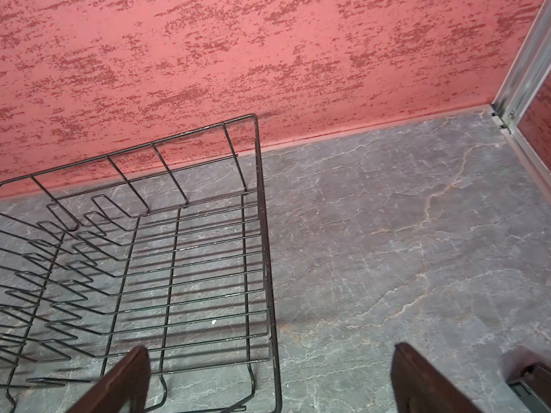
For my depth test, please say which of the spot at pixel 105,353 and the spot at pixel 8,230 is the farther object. spot at pixel 8,230
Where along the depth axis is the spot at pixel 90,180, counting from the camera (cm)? 57.1
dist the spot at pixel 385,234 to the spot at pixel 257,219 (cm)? 18.8
